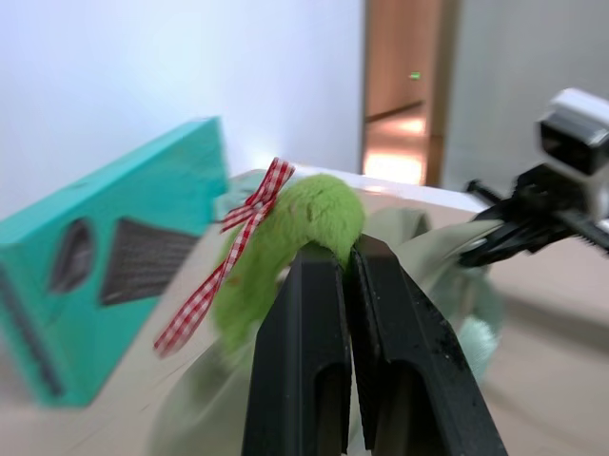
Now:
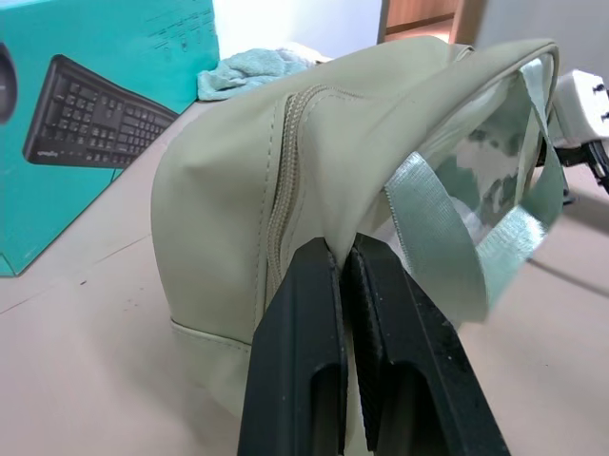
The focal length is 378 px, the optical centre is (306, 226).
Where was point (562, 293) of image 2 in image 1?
[542, 378]
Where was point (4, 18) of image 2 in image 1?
[93, 201]
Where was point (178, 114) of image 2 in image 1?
[198, 236]
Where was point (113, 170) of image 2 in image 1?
[154, 298]
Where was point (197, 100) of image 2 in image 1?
[213, 221]
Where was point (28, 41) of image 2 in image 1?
[105, 212]
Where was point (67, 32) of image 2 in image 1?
[127, 197]
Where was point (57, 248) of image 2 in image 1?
[119, 374]
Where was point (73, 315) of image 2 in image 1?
[145, 436]
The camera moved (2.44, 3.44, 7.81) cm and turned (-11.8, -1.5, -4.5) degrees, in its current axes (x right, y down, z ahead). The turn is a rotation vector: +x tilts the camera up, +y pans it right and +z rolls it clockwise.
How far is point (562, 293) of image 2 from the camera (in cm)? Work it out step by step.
Match in image 1: (542, 378)
Lens distortion: small
Corrected for the turn = (542, 378) rotated by (11.8, 1.5, 4.5) degrees = (531, 312)
Disparity in x = 531 - 562 = -31 px
Pixels from centre = 531 - 306 = 225 px
Depth = (focal length · move right - pixels from centre · move ahead) / disparity = (378 · 2.44 - 225 · 7.81) / (-31) = (922.32 - 1757.25) / (-31) = -834.93 / (-31) = 26.9 cm
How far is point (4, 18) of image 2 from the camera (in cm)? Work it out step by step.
Match in image 1: (93, 201)
Lens distortion: small
Corrected for the turn = (93, 201) rotated by (11.8, 1.5, 4.5) degrees = (103, 105)
Disparity in x = 103 - 4 = 99 px
Pixels from centre = 103 - 306 = -203 px
Depth = (focal length · move right - pixels from centre · move ahead) / disparity = (378 · 2.44 - (-203) · 7.81) / 99 = (922.32 - (-1585.43)) / 99 = 2507.75 / 99 = 25.3 cm
